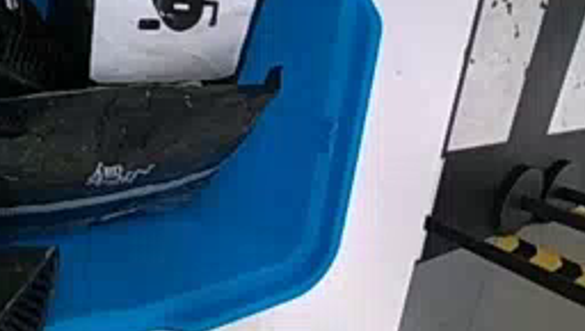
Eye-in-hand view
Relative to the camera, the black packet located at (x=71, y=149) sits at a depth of 157 millimeters.
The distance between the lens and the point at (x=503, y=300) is 2303 millimeters.
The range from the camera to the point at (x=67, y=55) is 157 millimeters.
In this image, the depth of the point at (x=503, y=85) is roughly 1914 millimeters.
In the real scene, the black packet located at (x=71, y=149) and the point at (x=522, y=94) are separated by 2105 millimeters, point to point.
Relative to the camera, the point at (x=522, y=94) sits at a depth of 2017 millimeters.
